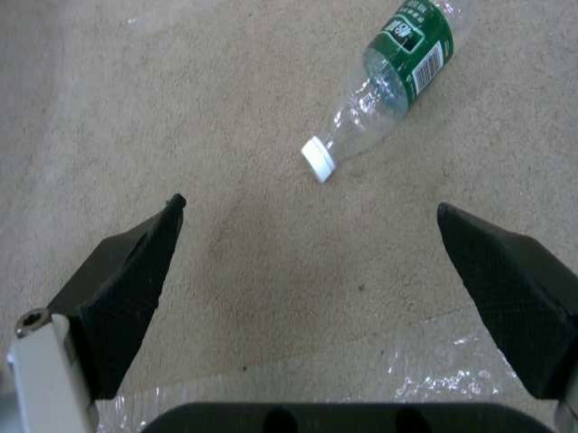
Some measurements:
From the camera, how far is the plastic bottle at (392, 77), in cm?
24.5 cm, roughly.
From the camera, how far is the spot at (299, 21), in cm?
33.6 cm, roughly.
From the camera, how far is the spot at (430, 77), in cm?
25.4 cm, roughly.
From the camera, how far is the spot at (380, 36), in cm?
25.8 cm, roughly.
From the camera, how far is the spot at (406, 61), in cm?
24.4 cm, roughly.
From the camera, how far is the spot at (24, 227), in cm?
35.8 cm, roughly.
